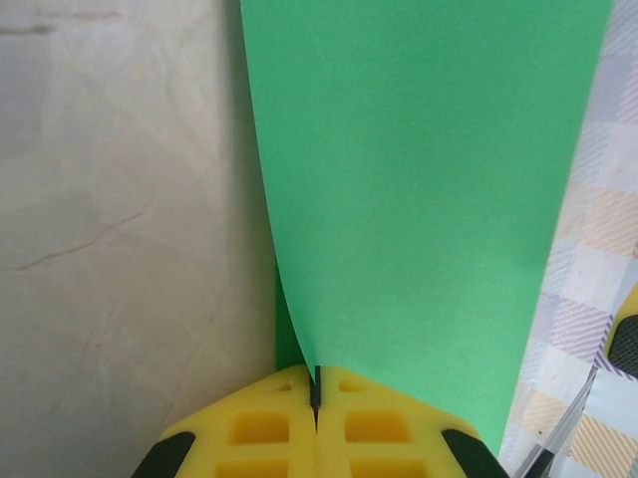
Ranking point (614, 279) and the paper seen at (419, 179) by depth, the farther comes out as point (614, 279).
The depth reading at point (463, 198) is 0.106 m.
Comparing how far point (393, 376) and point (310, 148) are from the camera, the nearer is point (310, 148).
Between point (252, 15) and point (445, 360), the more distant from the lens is point (445, 360).
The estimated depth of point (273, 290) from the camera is 0.083 m.
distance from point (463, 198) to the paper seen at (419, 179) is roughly 0.019 m
